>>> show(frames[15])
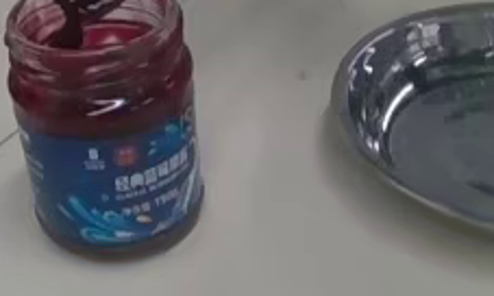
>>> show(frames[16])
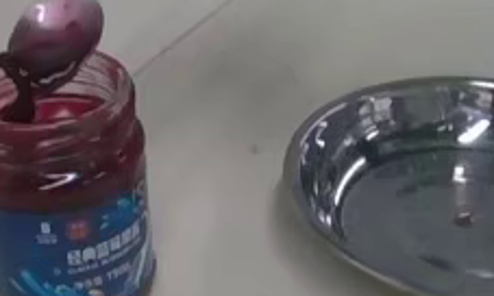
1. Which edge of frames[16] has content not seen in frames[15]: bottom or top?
top
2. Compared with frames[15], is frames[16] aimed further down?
no
